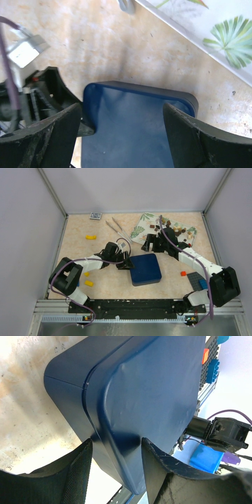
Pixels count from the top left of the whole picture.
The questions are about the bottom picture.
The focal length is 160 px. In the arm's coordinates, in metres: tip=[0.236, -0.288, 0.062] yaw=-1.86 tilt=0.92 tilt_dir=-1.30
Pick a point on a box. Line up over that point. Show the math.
Box: at (142, 386)
Where the gripper would land: (117, 441)
Gap right in the image ~ 0.004 m
Gap up in the image ~ 0.056 m
Image right, in the arm's axes = (cos(yaw), sin(yaw)) = (cos(-1.86), sin(-1.86)) = (-0.285, -0.958)
Image up, in the arm's axes = (-sin(yaw), cos(yaw)) = (0.958, -0.285)
Move = gap right * image right + gap up * image up = 0.004 * (-0.285, -0.958) + 0.056 * (0.958, -0.285) = (0.053, -0.020) m
New position = tip + move = (0.236, -0.288) + (0.053, -0.020) = (0.289, -0.308) m
Length of the move = sqrt(0.053**2 + (-0.020)**2) = 0.057 m
Lined up already (within 0.02 m)? 0.057 >= 0.02, so no
